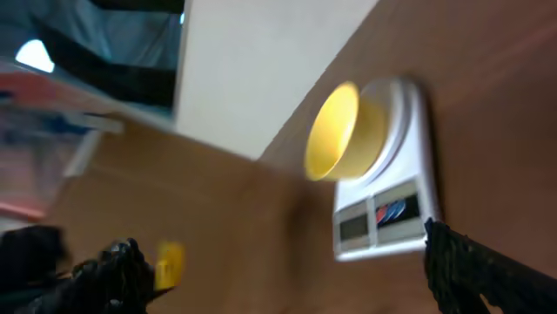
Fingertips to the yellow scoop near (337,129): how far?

301 mm.

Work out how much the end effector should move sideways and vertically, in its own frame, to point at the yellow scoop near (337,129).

Right by 80 mm / down by 54 mm.

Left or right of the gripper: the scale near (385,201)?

Right.

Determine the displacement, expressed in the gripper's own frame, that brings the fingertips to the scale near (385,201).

Right by 113 mm / down by 94 mm / forward by 176 mm.

